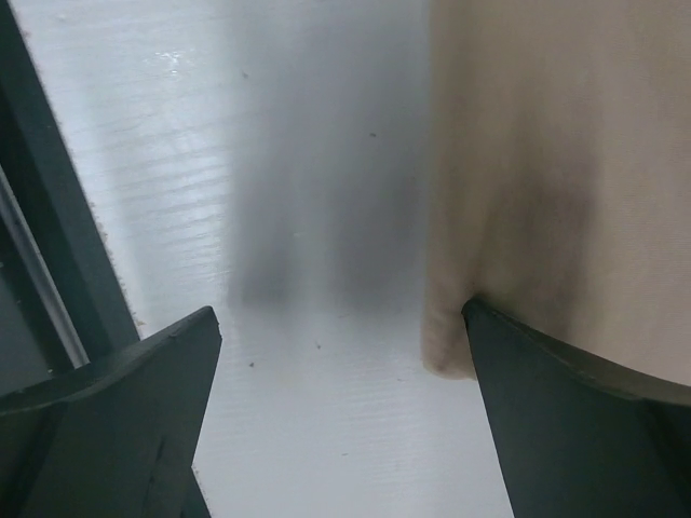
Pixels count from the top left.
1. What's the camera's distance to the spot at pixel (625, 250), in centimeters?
15.3 cm
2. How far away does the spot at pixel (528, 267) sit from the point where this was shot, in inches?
5.9 in
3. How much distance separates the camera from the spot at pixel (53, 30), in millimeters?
124 mm
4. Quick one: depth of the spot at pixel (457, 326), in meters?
0.164 m
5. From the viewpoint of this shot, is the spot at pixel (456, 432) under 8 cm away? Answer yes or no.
no
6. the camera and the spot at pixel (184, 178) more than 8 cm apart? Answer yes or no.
yes
